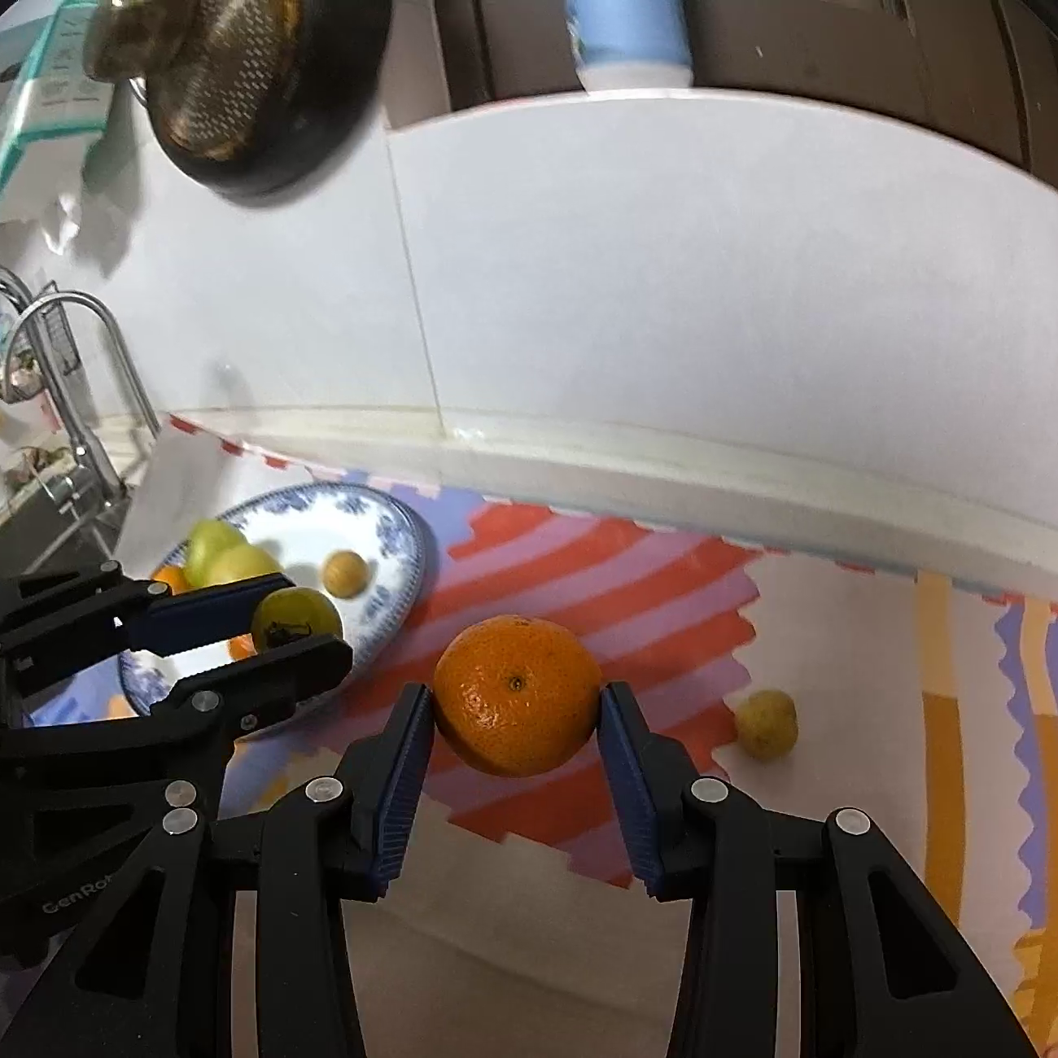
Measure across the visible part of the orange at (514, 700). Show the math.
Actual size ≈ 3.8 cm
Edges: (507, 775), (523, 617)
Size in pixels = √((523 - 507)² + (775 - 617)²) = 159 px
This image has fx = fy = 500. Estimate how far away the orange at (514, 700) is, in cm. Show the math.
Depth = focal length · actual size / size in pixels = 500 · 3.8 / 159 = 11.9 cm
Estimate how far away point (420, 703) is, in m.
0.111
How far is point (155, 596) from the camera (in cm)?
12.4
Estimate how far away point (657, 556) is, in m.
0.275
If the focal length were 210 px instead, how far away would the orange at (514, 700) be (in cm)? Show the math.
Depth = focal length · actual size / size in pixels = 210 · 3.8 / 159 = 5.0 cm
